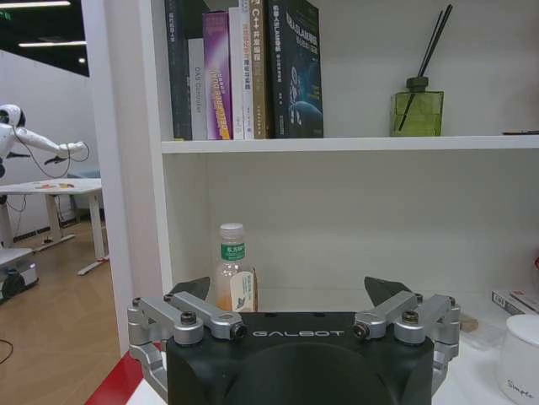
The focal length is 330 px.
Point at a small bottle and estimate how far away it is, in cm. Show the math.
Location: (416, 109)
Edge pixels: (392, 106), (442, 106)
Size in pixels = 442 - 392 = 50 px
True size ≈ 9.5 cm
Depth = focal length · true size / size in pixels = 330 · 9.5 / 50 = 62.7 cm
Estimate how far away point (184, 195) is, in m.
0.602
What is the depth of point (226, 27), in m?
0.527
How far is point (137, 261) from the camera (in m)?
0.821
